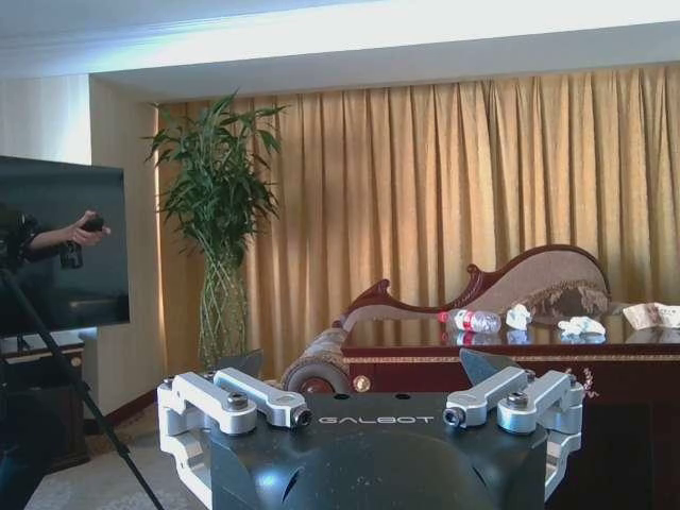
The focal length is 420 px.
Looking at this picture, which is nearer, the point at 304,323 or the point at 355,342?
the point at 355,342

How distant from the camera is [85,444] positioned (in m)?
2.296

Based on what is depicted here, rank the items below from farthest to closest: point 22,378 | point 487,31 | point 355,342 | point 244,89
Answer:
point 244,89, point 487,31, point 22,378, point 355,342

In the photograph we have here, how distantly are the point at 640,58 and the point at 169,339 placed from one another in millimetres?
3985

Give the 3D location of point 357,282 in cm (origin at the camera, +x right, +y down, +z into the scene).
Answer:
(11.9, 16.9, 326.7)

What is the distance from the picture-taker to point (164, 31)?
255.1cm

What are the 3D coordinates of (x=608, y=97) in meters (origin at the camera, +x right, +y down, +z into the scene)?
(1.981, -1.217, 3.094)

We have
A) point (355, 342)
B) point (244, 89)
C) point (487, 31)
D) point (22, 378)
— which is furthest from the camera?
point (244, 89)

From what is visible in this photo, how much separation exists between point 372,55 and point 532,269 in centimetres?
163.9

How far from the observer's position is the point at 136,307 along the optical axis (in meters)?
3.055

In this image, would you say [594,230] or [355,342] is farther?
[594,230]

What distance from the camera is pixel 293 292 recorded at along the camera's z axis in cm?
331.7

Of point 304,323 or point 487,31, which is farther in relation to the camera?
point 304,323

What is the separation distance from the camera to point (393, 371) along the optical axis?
109.8 cm

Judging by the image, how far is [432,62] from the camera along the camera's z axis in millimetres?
2690

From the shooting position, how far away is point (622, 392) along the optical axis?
3.388ft

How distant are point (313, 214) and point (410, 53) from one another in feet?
4.379

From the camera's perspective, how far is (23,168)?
2203 mm

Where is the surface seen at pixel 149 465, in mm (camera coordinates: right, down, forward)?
(-1018, 1085, 2190)

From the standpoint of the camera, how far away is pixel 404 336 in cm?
122.5

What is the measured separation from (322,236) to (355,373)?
7.371ft

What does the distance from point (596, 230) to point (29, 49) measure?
408.5cm

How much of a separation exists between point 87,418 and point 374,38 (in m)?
2.909
